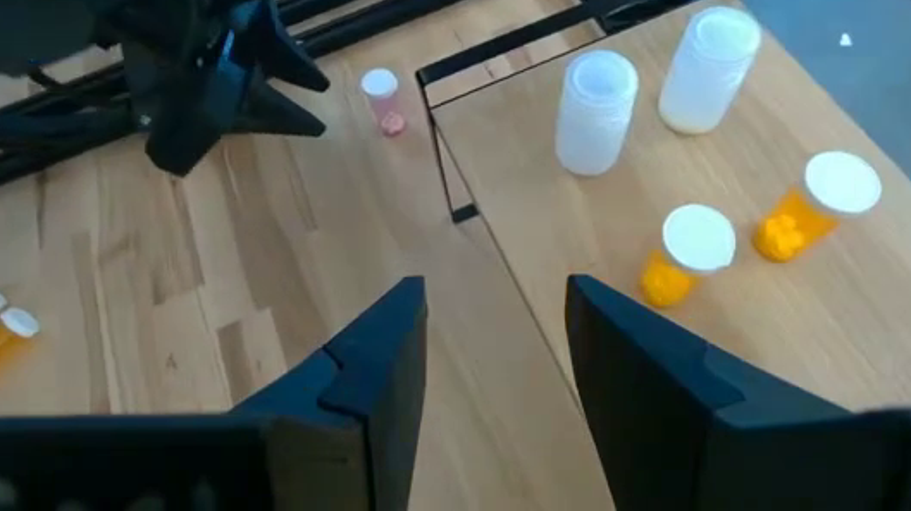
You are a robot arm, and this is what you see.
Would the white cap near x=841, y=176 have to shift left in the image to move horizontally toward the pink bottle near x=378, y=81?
yes
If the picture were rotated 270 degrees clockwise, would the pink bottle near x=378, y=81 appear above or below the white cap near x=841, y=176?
below
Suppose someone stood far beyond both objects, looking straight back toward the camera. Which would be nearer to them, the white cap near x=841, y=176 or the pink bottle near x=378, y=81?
the pink bottle
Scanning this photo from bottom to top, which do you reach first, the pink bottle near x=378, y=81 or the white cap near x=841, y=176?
the white cap
